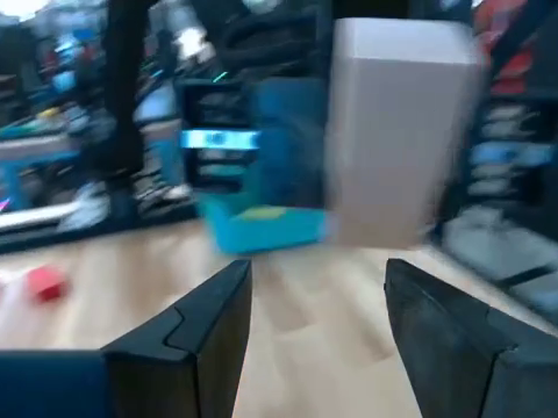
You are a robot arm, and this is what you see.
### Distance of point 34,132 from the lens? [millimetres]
1559 mm

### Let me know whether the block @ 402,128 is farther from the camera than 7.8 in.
No

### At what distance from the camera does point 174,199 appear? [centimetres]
62.9 cm

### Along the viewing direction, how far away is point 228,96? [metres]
0.181 m

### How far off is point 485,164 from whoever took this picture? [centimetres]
17.8 cm

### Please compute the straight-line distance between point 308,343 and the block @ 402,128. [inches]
10.6 in

